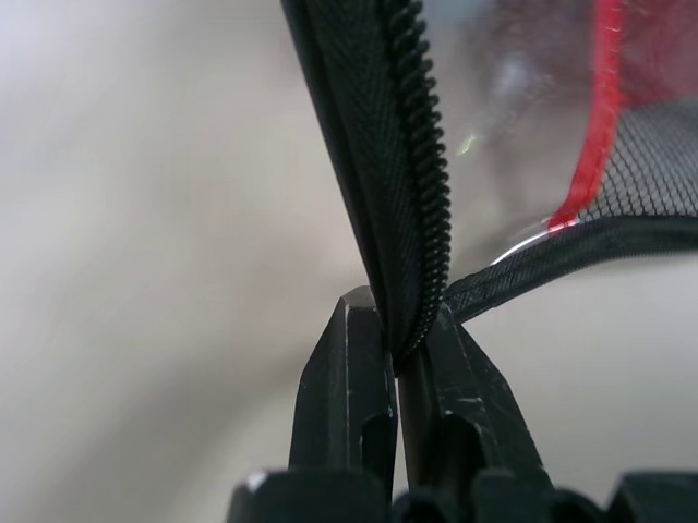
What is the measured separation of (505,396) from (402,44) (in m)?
0.053

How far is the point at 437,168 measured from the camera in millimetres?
62

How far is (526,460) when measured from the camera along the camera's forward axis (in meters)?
0.061

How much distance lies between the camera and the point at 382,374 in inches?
2.52

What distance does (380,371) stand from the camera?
6.4 centimetres

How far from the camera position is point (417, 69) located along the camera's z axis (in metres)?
0.060

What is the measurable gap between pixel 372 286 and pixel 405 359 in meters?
0.014

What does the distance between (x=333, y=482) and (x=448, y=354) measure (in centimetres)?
2.8

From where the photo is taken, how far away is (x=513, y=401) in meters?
0.066

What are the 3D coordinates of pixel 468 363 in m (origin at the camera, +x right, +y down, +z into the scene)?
(0.019, 0.016, 0.068)

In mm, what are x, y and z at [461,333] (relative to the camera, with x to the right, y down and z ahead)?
(20, 12, 73)

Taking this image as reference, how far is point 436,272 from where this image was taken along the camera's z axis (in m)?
0.066

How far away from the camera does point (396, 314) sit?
0.068 metres

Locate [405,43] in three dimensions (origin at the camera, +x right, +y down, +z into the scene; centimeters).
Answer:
(0.8, -3.0, 5.7)

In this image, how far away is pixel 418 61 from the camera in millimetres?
60
